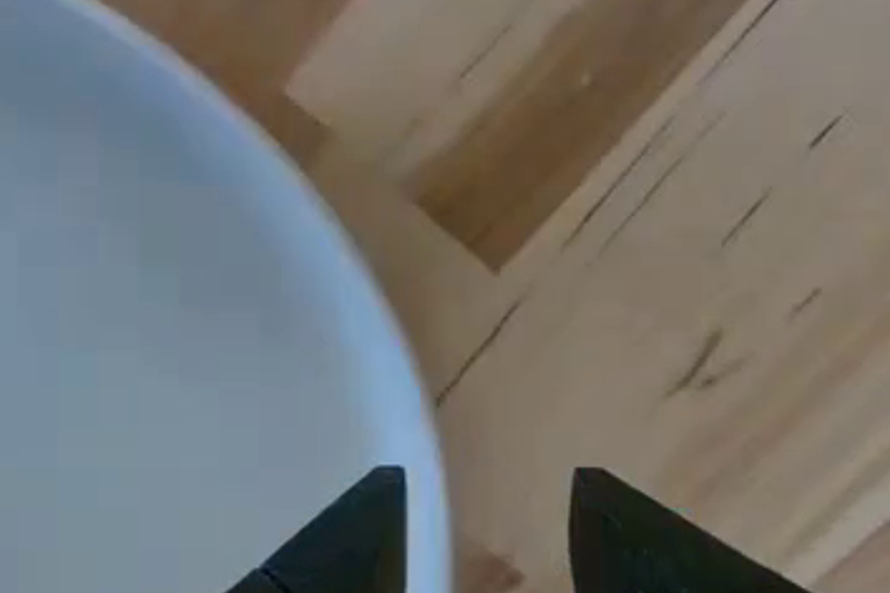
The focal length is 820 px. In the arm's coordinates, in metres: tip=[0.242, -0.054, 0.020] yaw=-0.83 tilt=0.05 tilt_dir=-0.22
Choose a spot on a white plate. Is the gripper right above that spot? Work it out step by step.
White plate: at (13, 373)
Spot straight below the gripper: (475, 406)
Offset right in the picture ≈ -0.078 m
Offset up in the picture ≈ 0.009 m
Picture right, in the arm's axes = (cos(yaw), sin(yaw)) = (cos(-0.83), sin(-0.83)) = (0.675, -0.738)
Picture up, in the arm's axes = (-sin(yaw), cos(yaw)) = (0.738, 0.675)
Move = offset right * picture right + offset up * picture up = -0.078 * (0.675, -0.738) + 0.009 * (0.738, 0.675) = (-0.046, 0.064) m
Target = tip + move = (0.242, -0.054) + (-0.046, 0.064) = (0.196, 0.010) m
Length of the move = sqrt((-0.046)^2 + 0.064^2) = 0.079 m
Lined up (within 0.02 m)? 0.079 >= 0.02, so no
